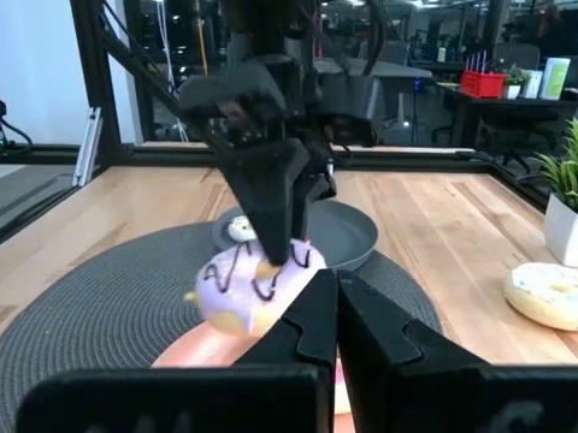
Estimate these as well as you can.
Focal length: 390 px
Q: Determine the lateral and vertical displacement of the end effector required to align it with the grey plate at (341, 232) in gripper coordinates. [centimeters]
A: 4.0 right, 13.6 down
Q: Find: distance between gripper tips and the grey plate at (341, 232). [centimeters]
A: 38.8
